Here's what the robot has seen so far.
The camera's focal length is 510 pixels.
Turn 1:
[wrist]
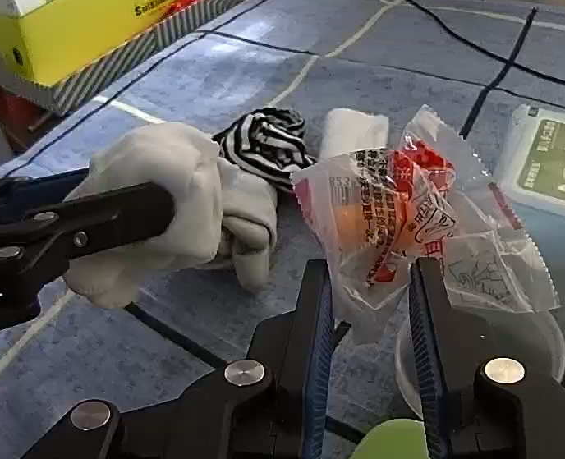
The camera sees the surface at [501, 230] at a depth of 13.4 centimeters.
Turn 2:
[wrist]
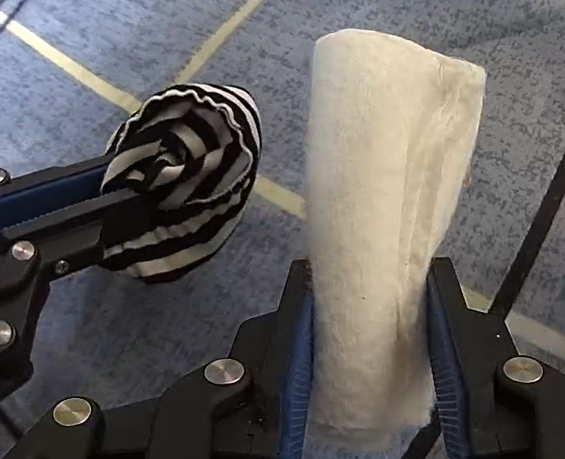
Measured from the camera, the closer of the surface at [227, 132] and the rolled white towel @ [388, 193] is the rolled white towel @ [388, 193].
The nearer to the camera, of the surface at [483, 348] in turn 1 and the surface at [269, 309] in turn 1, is the surface at [483, 348] in turn 1.
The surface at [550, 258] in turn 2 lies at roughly 15.9 centimeters from the camera.
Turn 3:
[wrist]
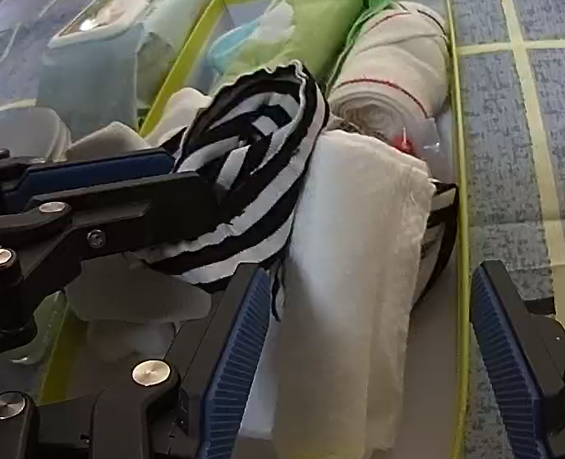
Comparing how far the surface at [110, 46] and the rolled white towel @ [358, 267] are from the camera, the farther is the surface at [110, 46].
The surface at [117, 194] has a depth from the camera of 13.0 centimeters.
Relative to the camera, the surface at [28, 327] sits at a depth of 9.4 centimeters.
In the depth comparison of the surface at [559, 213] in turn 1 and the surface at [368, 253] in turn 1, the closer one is the surface at [368, 253] in turn 1.
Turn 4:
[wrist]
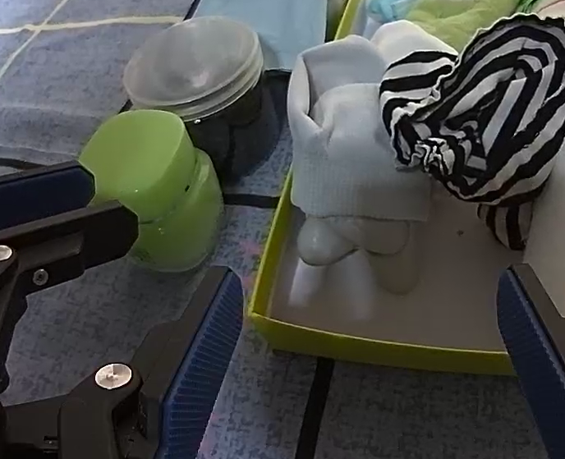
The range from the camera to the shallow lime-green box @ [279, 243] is 20.2 centimeters.
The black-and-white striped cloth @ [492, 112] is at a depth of 16.4 centimeters.
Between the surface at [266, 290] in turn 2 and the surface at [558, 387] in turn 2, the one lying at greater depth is the surface at [266, 290] in turn 2.
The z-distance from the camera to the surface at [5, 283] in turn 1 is 11.5 centimeters.
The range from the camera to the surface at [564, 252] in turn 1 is 21.2 centimeters.
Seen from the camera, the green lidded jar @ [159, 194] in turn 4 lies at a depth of 19.2 centimeters.
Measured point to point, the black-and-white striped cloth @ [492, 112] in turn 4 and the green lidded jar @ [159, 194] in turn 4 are 12.8 centimeters apart.
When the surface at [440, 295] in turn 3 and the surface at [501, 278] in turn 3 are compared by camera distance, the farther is the surface at [440, 295] in turn 3.
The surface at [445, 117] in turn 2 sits 11.5 centimeters from the camera.
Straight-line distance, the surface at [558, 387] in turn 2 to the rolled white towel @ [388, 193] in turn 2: 5.5 centimeters.
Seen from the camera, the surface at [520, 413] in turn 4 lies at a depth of 16.6 centimeters.
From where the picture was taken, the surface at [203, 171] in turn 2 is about 15.4 centimeters away.
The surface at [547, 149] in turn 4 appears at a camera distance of 15.5 centimeters.
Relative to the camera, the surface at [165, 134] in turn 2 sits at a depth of 15.3 centimeters.
